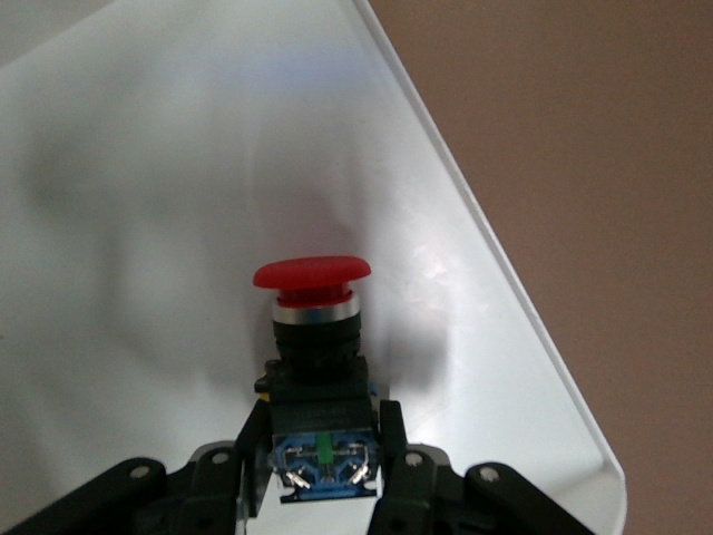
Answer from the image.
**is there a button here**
yes

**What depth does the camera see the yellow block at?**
I can't tell, because I don't see any yellow block.

